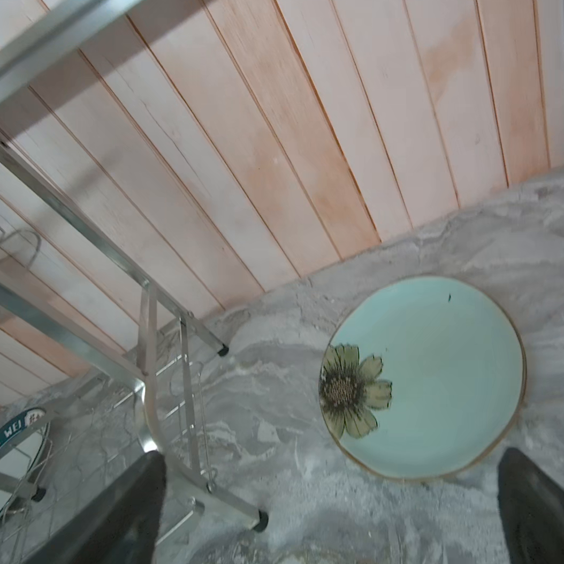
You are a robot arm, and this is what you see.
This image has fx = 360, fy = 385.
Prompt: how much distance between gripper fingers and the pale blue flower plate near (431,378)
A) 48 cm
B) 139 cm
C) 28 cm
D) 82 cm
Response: C

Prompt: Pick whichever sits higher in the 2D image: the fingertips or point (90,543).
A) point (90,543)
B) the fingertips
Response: B

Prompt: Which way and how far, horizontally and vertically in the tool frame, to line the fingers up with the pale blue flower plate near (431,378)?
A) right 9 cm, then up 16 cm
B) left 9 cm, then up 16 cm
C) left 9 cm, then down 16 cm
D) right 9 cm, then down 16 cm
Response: D

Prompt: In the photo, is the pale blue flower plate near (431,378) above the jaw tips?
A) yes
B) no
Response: A

